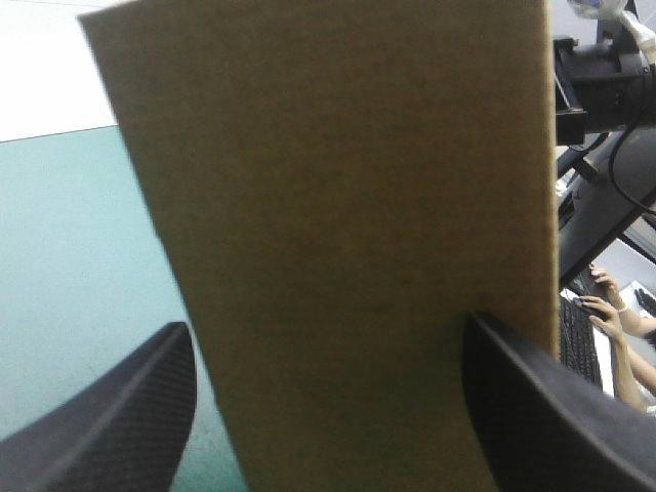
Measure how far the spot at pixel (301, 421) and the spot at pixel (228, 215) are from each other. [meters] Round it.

~0.06 meters

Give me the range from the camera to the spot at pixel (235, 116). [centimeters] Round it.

~11 centimeters

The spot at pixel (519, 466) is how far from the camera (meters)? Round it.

~0.09 meters

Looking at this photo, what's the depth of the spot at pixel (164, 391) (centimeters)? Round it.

~10 centimeters

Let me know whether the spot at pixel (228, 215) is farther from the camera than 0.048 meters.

yep

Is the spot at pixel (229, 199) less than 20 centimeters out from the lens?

yep

